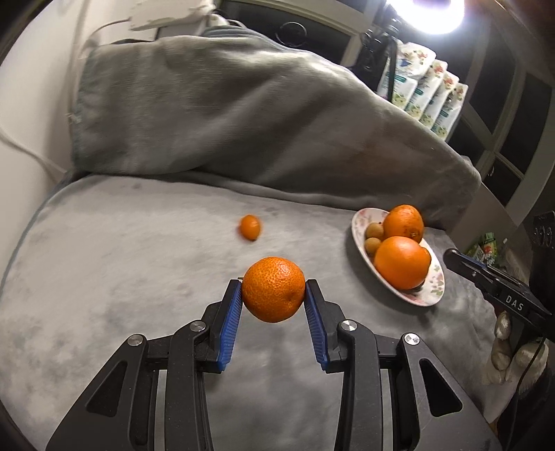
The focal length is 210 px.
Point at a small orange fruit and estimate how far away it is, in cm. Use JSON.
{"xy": [249, 227], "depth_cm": 23.2}
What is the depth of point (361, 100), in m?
0.23
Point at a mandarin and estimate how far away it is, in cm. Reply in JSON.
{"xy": [273, 290], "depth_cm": 10.3}
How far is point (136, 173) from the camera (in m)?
0.25
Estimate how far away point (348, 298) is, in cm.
21.5
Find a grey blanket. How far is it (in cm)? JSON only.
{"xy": [138, 260], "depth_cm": 17.5}
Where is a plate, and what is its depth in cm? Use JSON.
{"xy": [436, 295], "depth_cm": 21.8}
